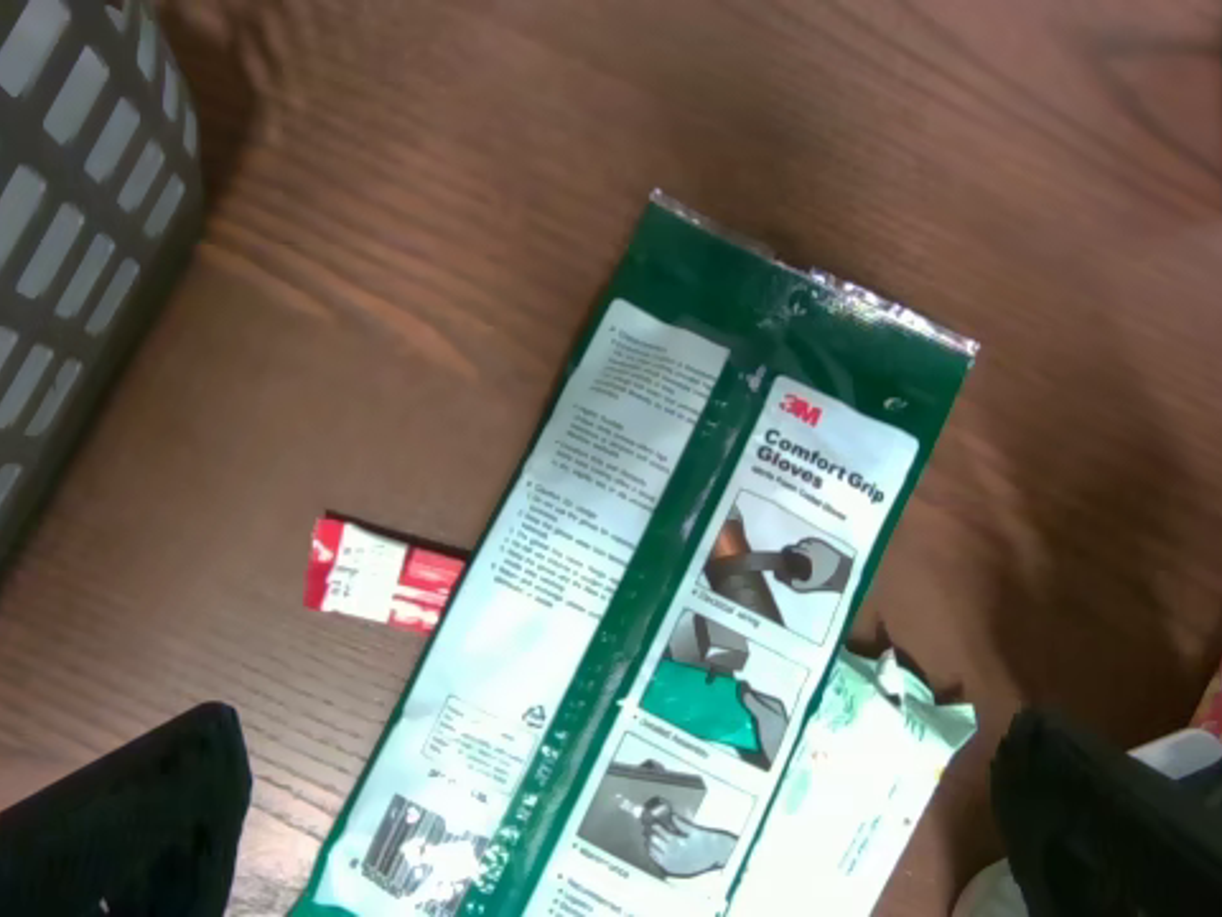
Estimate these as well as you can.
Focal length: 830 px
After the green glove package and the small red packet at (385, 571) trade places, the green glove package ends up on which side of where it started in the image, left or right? left
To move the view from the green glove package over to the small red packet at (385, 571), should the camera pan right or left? left
